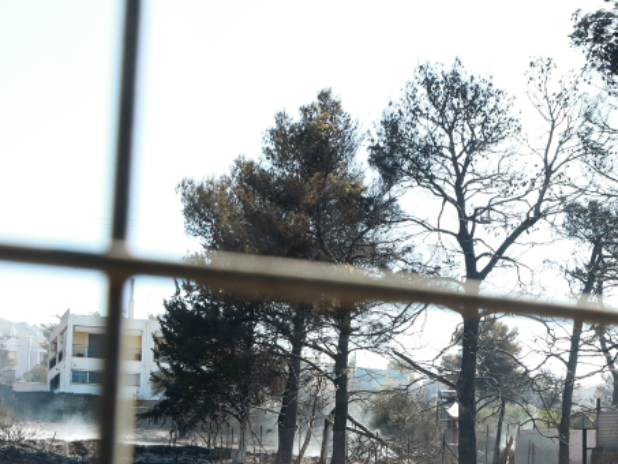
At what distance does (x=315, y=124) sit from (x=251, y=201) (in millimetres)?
3158

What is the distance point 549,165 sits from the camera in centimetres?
2599

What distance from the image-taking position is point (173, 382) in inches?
1394

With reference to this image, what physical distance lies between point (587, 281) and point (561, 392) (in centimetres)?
1374

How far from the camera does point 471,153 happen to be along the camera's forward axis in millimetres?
28244

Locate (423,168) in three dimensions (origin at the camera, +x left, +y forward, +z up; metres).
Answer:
(-3.13, 28.20, 1.72)

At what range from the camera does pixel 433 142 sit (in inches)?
1115

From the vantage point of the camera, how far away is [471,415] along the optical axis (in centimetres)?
2905

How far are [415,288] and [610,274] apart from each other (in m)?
14.7

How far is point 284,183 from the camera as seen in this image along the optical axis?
32.1 meters

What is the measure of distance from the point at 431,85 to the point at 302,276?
28306 millimetres

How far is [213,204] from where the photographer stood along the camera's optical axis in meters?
35.1

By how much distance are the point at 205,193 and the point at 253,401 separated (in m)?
7.48

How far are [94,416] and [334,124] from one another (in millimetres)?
32939

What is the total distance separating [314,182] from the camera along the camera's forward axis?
102ft

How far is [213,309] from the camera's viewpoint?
107 feet

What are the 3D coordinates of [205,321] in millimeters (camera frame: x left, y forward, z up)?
(3066, 32458, -2768)

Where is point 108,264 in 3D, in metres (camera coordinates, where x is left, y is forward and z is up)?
(0.11, 0.64, -0.02)
